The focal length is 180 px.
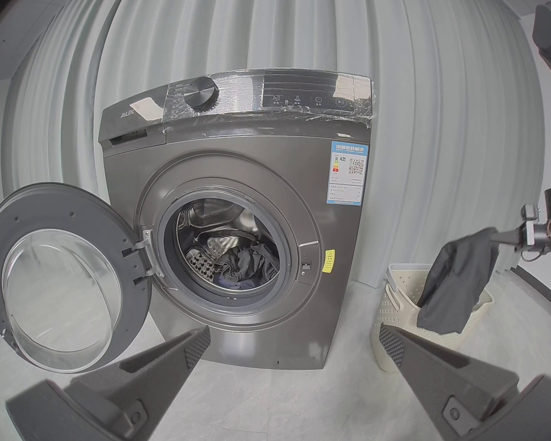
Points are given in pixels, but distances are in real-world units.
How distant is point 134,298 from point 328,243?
0.479 m

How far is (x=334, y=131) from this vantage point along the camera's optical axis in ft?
0.920

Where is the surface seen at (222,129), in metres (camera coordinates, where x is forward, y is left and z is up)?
(0.297, 0.094, 0.160)

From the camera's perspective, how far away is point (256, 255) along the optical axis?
1.916 ft

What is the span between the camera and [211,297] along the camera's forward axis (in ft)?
1.536

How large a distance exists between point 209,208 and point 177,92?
445 mm

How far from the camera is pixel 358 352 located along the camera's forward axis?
564 millimetres

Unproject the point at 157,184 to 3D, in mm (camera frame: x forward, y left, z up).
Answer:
(354, 254, 80)

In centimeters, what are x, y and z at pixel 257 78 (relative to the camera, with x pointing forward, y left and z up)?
(26.8, 3.5, 24.3)

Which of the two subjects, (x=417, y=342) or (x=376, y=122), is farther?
(x=376, y=122)

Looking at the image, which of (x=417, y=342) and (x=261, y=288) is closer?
(x=417, y=342)

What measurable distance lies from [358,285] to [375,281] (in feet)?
0.354

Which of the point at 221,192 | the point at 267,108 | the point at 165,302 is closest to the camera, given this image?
the point at 267,108

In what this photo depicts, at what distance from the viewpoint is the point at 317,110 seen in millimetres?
265

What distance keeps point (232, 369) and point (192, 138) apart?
0.722 meters

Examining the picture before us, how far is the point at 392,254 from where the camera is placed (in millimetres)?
925

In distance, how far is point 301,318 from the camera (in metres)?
0.419

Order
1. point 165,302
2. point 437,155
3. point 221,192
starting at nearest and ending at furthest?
point 221,192, point 165,302, point 437,155

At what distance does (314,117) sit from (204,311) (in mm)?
529

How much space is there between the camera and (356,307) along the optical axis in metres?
0.810

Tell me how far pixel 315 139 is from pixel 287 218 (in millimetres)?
152

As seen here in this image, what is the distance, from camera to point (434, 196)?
800 millimetres

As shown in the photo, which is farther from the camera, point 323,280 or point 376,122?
point 376,122
